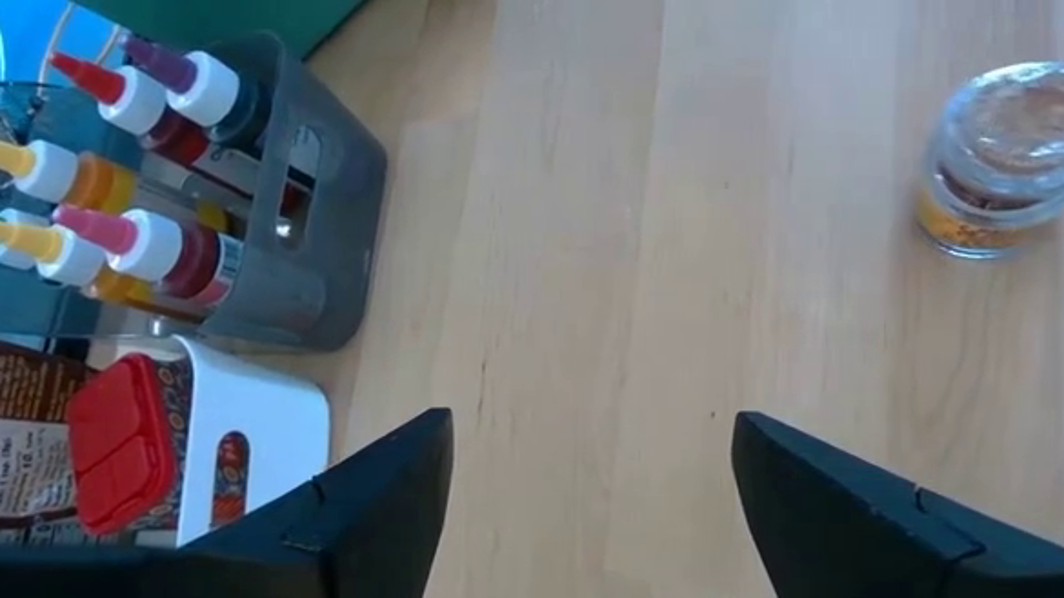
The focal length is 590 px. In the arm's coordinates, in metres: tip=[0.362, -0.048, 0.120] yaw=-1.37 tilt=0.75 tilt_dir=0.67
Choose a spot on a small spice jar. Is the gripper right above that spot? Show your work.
Small spice jar: pixel (1017, 148)
Going straight down, the gripper lands at: (695, 478)
Error right in the image ≈ 0.100 m
Error up in the image ≈ 0.079 m
Image right, in the arm's axes = (cos(yaw), sin(yaw)) = (cos(-1.37), sin(-1.37)) = (0.199, -0.980)
Image up, in the arm's axes = (-sin(yaw), cos(yaw)) = (0.980, 0.199)
Move = error right · image right + error up · image up = 0.100 · (0.199, -0.980) + 0.079 · (0.980, 0.199) = (0.097, -0.082) m
Target = tip + move = (0.362, -0.048) + (0.097, -0.082) = (0.459, -0.130) m
Length of the move = √(0.097² + (-0.082)²) = 0.127 m
Lined up (within 0.02 m)? 0.127 ≥ 0.02, so no
